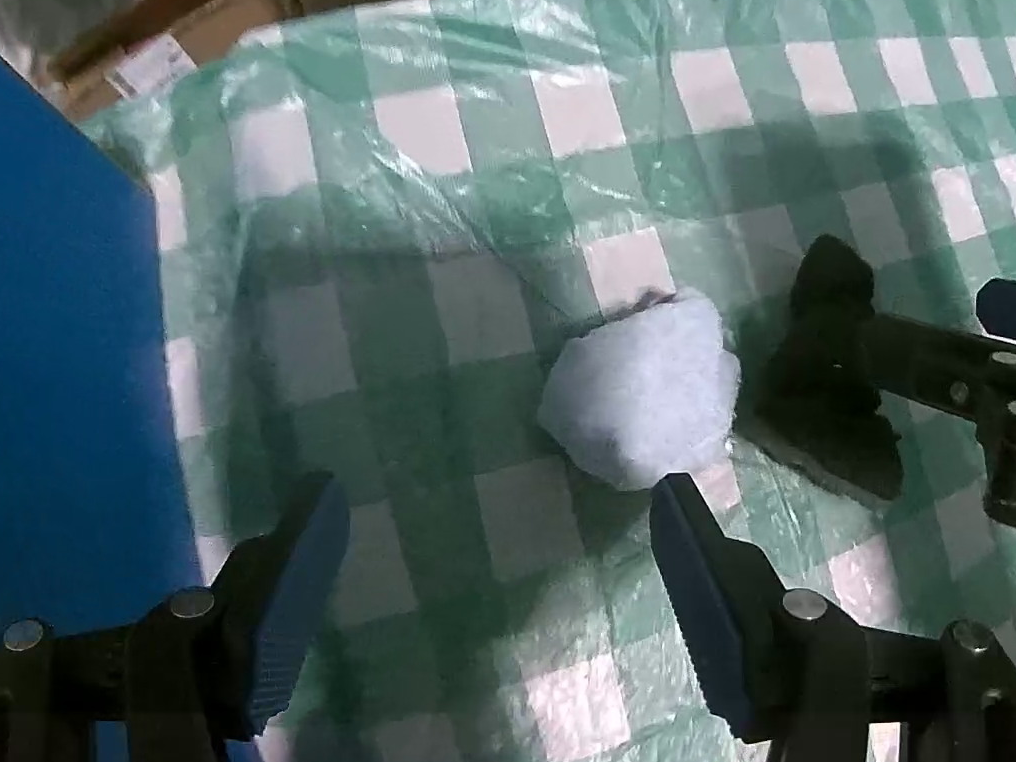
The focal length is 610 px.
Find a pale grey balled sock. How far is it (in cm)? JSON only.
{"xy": [640, 400], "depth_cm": 15.9}
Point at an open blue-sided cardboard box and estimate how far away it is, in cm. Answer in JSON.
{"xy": [40, 370], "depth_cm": 11.5}
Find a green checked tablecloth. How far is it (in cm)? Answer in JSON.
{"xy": [500, 170], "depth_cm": 21.0}
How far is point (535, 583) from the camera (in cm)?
17.9
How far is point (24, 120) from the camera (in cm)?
12.0
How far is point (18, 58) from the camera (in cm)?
44.8
